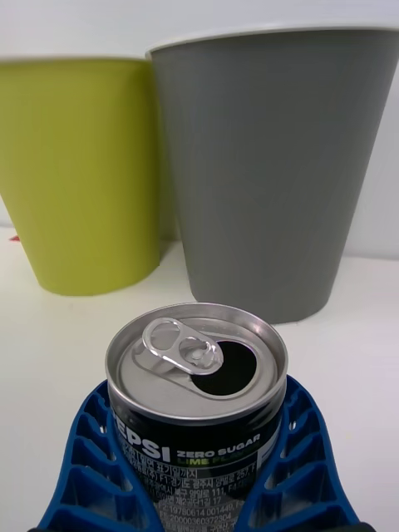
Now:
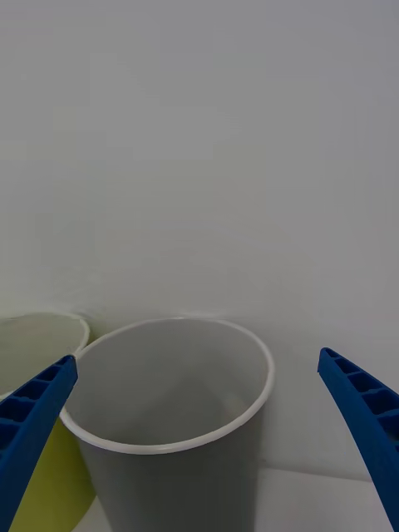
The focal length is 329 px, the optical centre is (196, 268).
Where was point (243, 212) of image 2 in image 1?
out of view
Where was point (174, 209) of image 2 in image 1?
out of view
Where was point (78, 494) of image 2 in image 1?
[138, 252]
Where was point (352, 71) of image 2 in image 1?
out of view
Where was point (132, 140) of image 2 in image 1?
out of view
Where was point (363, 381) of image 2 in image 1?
on the gripper
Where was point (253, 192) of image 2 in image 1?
out of view
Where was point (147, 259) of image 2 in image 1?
out of view
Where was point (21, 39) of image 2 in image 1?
out of view
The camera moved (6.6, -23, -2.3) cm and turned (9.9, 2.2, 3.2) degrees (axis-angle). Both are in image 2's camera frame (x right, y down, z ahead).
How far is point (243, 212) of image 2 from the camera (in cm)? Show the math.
Same point in image 1: out of view, so can't triangulate
Depth by eye ≈ 35.0 cm
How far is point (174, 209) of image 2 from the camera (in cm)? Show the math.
Same point in image 1: out of view, so can't triangulate
Depth by eye ≈ 36.9 cm
